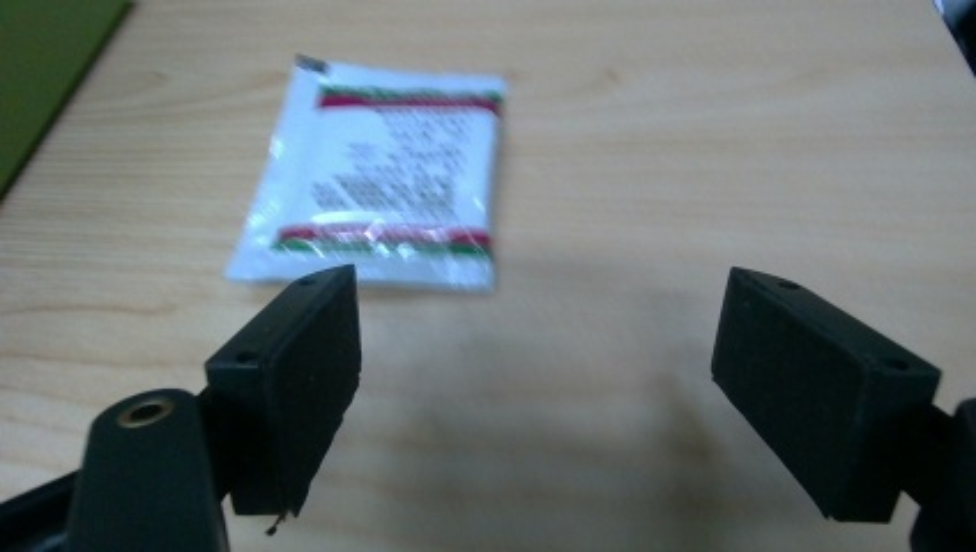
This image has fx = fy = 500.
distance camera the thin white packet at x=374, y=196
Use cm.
about 13.9cm
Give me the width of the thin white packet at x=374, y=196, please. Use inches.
about 2.7in
